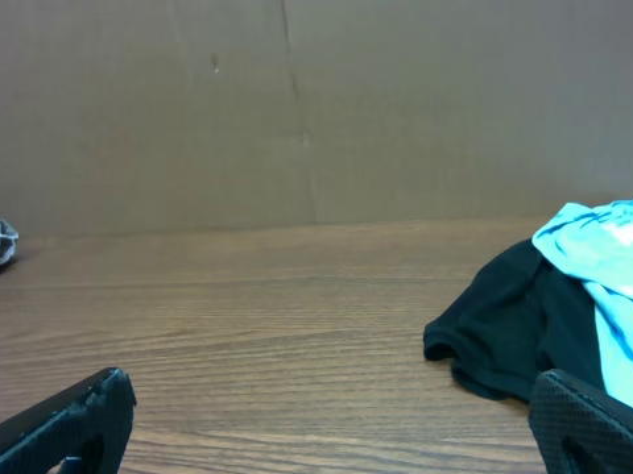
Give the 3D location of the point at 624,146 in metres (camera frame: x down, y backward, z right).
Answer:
(-0.117, -0.534, 0.398)

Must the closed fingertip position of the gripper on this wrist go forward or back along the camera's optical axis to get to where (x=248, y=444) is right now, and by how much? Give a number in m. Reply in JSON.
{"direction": "forward", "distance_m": 0.214}

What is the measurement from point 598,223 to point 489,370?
29.4 centimetres

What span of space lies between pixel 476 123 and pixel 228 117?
1.086 feet

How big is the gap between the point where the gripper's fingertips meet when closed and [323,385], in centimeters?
27.1

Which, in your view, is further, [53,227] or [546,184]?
[53,227]

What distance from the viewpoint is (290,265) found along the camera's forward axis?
0.55 metres

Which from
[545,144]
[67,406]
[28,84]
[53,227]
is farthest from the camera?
[53,227]

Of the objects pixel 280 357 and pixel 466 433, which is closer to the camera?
pixel 466 433

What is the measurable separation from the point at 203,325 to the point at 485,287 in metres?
0.29

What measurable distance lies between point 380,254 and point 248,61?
0.30 metres

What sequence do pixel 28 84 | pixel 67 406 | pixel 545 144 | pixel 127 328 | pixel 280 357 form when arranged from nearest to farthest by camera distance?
pixel 67 406 < pixel 280 357 < pixel 127 328 < pixel 545 144 < pixel 28 84

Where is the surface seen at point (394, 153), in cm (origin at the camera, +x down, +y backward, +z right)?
(-11.4, -58.1, 10.8)

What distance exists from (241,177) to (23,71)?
0.33 meters

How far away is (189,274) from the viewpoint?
0.56m

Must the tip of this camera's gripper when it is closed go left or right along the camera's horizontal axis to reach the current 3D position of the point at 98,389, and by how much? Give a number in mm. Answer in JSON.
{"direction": "left", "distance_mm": 45}

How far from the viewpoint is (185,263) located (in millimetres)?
585

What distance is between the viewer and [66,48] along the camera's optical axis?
1.873 ft

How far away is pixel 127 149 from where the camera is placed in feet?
2.07

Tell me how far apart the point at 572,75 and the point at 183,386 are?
553mm

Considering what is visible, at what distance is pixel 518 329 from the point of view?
1.154ft

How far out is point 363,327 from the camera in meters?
0.41

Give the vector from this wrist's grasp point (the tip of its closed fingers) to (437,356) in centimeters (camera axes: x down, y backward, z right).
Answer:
(6.6, -26.3, 9.9)

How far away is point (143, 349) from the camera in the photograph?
423 millimetres

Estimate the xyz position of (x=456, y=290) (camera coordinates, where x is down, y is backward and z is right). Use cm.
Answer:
(5.7, -44.8, 14.9)

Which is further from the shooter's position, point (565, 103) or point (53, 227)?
point (53, 227)

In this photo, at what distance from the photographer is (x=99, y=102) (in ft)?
1.98
